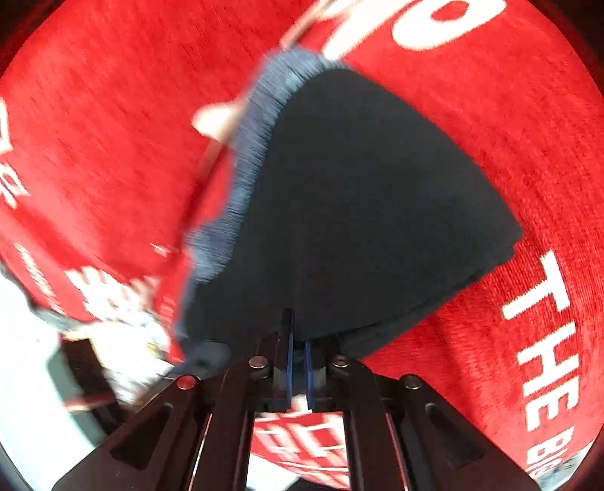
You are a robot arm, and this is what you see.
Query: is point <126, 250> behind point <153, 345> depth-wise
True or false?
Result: false
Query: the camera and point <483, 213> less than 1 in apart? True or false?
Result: false
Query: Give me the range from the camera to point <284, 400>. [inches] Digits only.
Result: 2.5
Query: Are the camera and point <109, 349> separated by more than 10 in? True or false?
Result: true
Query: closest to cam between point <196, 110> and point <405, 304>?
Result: point <405, 304>
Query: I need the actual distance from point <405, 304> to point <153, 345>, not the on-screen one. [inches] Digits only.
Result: 28.0
